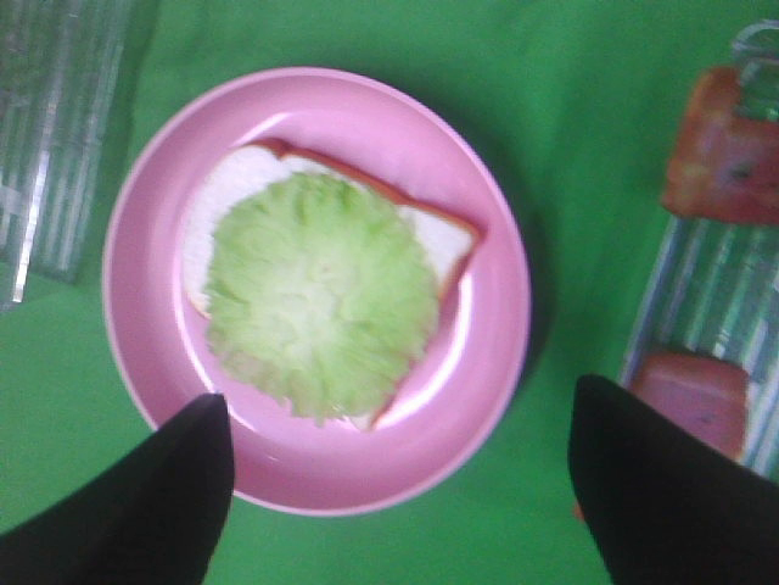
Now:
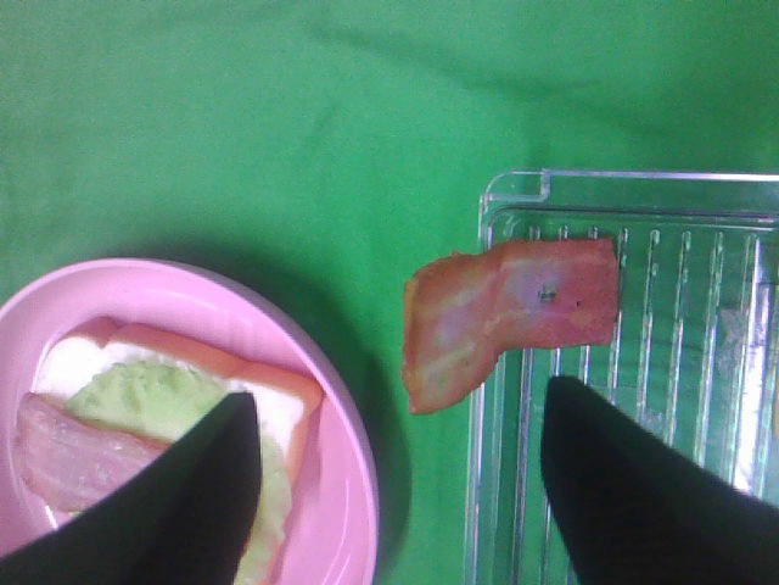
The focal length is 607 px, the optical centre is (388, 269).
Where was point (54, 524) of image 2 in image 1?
[184, 330]
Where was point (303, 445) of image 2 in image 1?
[457, 284]
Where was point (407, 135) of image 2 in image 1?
out of view
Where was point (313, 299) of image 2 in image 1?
[485, 151]
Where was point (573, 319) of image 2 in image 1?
[760, 201]
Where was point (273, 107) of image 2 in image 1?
out of view
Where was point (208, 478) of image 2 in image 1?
on the gripper
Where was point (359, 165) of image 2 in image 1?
[564, 21]
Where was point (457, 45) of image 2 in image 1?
out of view
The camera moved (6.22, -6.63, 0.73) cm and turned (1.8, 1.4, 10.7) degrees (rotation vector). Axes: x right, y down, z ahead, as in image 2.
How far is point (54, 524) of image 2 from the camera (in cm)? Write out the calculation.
Same point in image 1: (184, 330)
Lens distortion: small
With the camera's turn undone = (184, 330) rotated by (-1.8, -1.4, -10.7) degrees = (183, 389)
Disparity in y = 389 - 524 = -135 px
Pixels from centre = 389 - 269 = 120 px
Depth = (focal length · move down - pixels from centre · move ahead) / disparity = (607 · (-6.63) - 120 · 0.73) / (-135) = (-4024.41 - 87.6) / (-135) = -4112.01 / (-135) = 30.5 cm
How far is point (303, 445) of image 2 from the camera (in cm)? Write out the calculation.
Same point in image 1: (457, 284)
Lens distortion: small
With the camera's turn undone = (457, 284) rotated by (-1.8, -1.4, -10.7) degrees = (446, 291)
Disparity in y = 291 - 445 = -154 px
Pixels from centre = 291 - 269 = 22 px
Depth = (focal length · move down - pixels from centre · move ahead) / disparity = (607 · (-6.63) - 22 · 0.73) / (-154) = (-4024.41 - 16.06) / (-154) = -4040.47 / (-154) = 26.2 cm
